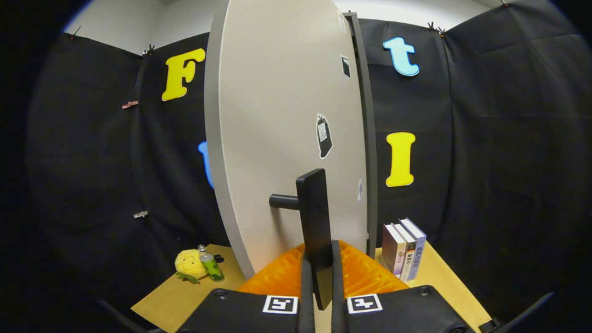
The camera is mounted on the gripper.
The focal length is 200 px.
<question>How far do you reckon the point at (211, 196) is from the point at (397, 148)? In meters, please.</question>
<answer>0.923 meters</answer>
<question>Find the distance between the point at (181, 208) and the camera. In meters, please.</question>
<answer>0.957 meters</answer>
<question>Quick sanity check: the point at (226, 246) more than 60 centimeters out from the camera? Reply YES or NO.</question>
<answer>YES</answer>
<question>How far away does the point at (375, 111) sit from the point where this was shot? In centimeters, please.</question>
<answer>80.1 centimeters</answer>
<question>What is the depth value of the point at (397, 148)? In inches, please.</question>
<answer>32.1 inches</answer>
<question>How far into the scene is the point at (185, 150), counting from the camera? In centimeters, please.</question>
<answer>90.0 centimeters</answer>
